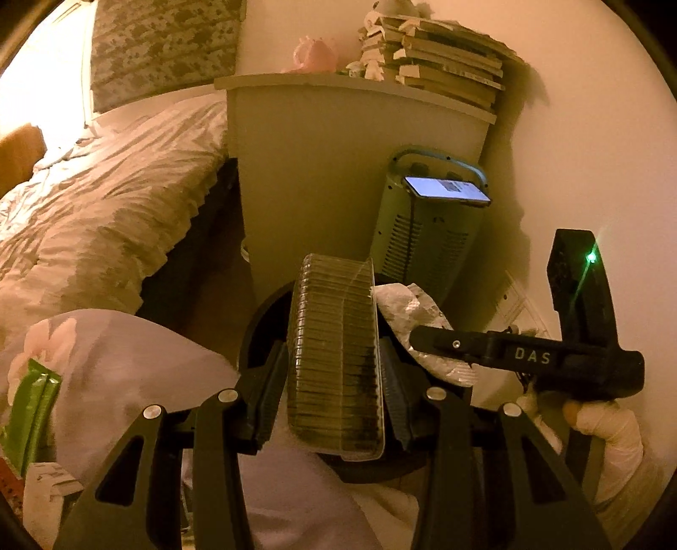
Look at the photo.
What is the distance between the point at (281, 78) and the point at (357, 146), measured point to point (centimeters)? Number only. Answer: 20.9
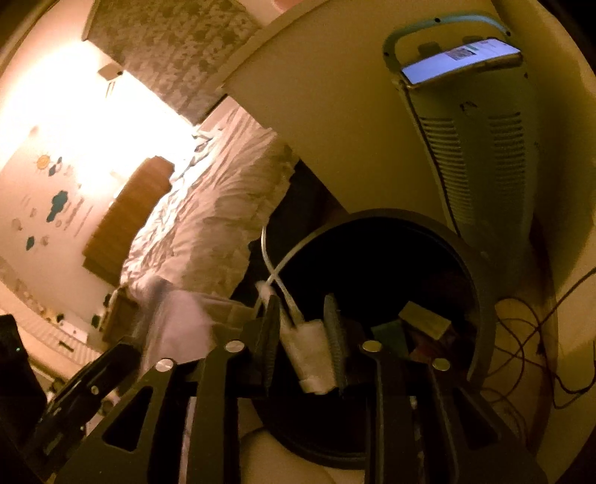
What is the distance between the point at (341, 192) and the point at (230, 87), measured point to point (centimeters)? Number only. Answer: 39.5
